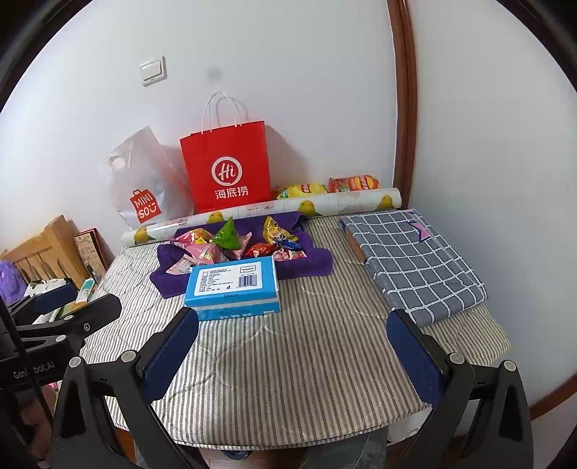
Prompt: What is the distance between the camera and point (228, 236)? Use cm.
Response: 47.5 centimeters

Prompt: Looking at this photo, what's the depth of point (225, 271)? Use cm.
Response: 37.1 centimeters

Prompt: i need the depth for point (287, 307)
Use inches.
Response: 14.7 inches

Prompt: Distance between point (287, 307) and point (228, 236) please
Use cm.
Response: 20.9 centimeters

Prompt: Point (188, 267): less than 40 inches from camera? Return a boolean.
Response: true

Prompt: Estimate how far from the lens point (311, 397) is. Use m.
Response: 0.244 meters

